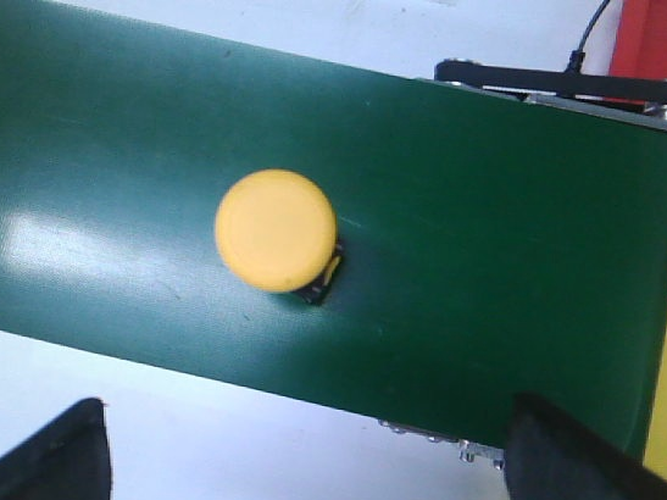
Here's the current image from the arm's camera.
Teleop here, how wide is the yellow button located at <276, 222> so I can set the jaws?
0.037 m
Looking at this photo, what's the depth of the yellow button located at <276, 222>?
0.180 m
